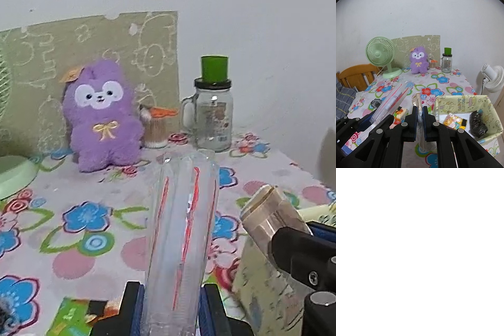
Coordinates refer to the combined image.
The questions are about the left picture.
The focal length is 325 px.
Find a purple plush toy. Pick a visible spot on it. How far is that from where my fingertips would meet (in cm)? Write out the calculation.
Where the fingertips would meet: at (167, 292), depth ≈ 13.1 cm
Purple plush toy: at (105, 119), depth ≈ 56.0 cm
Ahead = object depth - fingertip depth = 56.0 - 13.1 = 42.9 cm
Right of the fingertips ≈ -11.3 cm
Down from the fingertips ≈ -19.2 cm
Straight-line distance = √(ahead² + right² + down²) = √(42.9² + (-11.3)² + (-19.2)²) = 48.3 cm
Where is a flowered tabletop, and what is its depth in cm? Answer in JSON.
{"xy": [71, 261], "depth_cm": 37.6}
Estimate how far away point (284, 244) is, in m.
0.13
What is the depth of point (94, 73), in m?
0.59
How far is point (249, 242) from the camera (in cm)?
26.4
